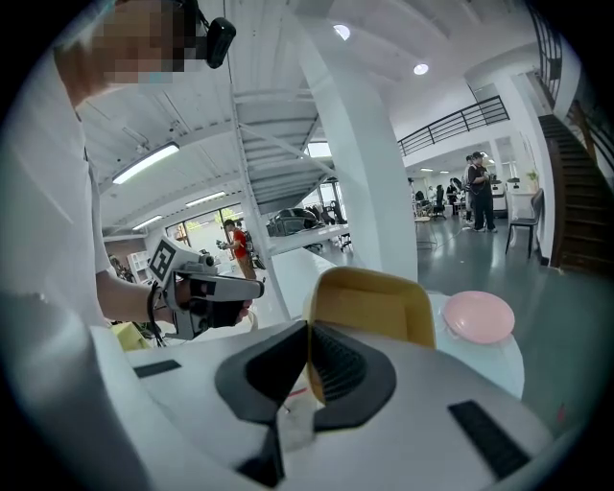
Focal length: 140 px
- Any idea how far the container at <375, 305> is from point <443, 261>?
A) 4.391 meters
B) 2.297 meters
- B)
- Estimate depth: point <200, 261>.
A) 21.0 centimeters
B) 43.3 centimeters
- A)
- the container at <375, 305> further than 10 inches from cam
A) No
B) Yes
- A)
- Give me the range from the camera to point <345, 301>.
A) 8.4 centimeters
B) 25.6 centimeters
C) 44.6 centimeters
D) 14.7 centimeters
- D)
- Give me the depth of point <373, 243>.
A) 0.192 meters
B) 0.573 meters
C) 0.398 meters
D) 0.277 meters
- B)
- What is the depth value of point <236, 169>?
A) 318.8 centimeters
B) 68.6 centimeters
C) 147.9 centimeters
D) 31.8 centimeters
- A)
